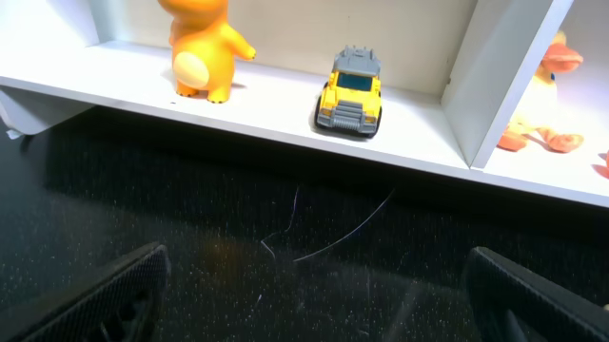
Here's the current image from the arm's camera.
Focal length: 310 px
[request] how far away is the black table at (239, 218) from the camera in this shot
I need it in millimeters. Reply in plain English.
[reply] Looking through the camera, the black table at (239, 218) is about 331 millimeters away.
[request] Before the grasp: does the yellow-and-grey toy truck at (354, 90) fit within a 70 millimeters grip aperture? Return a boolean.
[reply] True
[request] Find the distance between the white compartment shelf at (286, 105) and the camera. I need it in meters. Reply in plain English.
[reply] From the lens, the white compartment shelf at (286, 105) is about 0.353 meters away.
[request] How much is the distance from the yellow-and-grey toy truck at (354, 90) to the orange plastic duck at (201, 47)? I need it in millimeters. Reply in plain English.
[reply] The segment joining the yellow-and-grey toy truck at (354, 90) and the orange plastic duck at (201, 47) has a length of 157 millimeters.
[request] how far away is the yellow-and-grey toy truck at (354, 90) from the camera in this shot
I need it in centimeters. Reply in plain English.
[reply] The distance from the camera to the yellow-and-grey toy truck at (354, 90) is 28.8 centimeters.
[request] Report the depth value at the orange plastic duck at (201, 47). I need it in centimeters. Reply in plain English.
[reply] In this image, the depth of the orange plastic duck at (201, 47) is roughly 30.5 centimeters.
